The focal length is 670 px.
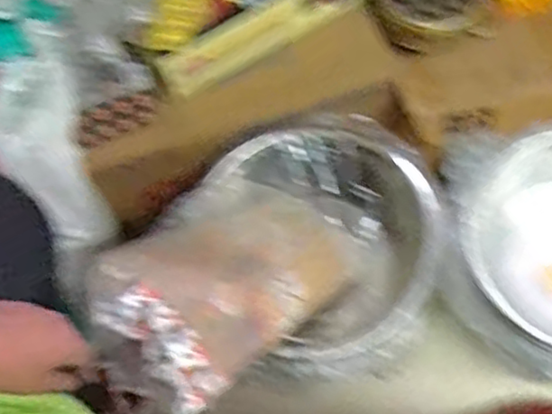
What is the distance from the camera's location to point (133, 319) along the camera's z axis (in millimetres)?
676

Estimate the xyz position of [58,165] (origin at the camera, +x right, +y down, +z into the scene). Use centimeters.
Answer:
(-22.9, -4.4, 72.5)

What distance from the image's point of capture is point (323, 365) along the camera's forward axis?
0.719 meters

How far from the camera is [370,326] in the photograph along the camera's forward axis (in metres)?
0.736

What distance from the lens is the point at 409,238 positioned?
0.831 metres

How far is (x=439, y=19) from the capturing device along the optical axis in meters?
0.832

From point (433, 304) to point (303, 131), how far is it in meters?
0.277

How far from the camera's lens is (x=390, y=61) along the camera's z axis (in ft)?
2.927

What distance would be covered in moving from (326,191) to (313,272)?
0.154 metres

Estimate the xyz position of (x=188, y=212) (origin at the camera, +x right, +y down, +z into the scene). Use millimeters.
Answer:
(-101, 6, 789)

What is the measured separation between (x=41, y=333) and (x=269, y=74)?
0.445m

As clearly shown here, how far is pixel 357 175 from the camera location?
847 mm

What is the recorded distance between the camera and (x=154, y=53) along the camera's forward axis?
2.534 ft

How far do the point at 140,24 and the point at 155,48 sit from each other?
36 millimetres

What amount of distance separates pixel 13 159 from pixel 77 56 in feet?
0.413

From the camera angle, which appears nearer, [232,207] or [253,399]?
[232,207]

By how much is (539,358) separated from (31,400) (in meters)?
0.581

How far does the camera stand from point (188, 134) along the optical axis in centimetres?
84.1

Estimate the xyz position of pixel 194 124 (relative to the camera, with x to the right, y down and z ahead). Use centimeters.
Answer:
(-10.0, -10.3, 84.0)
